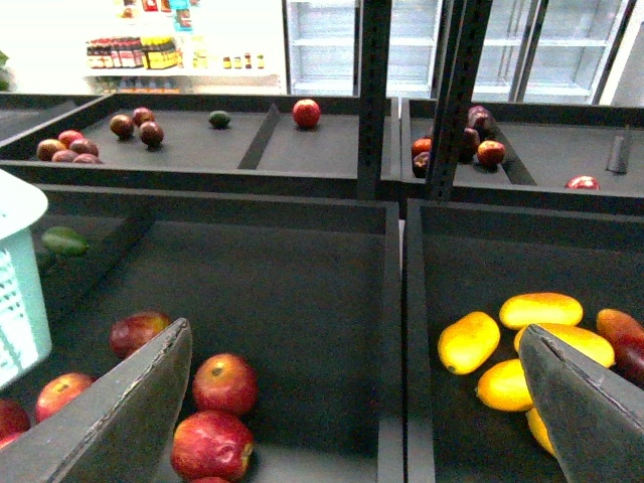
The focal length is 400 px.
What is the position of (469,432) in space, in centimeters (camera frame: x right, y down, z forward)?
(18.1, 22.9, 48.8)

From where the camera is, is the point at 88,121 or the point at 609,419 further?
the point at 88,121

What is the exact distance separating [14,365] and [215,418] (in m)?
0.248

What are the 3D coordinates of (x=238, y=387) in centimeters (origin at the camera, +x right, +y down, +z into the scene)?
(-10.2, 17.4, 49.1)

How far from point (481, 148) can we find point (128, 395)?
4.010 feet

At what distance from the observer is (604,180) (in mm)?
1025

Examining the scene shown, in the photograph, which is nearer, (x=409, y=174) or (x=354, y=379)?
(x=354, y=379)

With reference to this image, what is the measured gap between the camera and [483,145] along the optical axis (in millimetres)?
1150

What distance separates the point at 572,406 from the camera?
82mm

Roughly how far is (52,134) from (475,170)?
1.378 m

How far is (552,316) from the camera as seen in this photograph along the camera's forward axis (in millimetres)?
603

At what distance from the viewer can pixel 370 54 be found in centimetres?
72.9

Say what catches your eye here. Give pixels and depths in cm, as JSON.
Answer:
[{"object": "light teal slotted plastic basket", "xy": [20, 292], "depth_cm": 42.8}]

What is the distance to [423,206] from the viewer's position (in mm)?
833

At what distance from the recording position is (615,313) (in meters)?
0.615

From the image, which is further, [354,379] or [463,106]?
[463,106]

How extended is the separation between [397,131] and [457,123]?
1.695 feet

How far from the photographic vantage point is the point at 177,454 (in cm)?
42.7
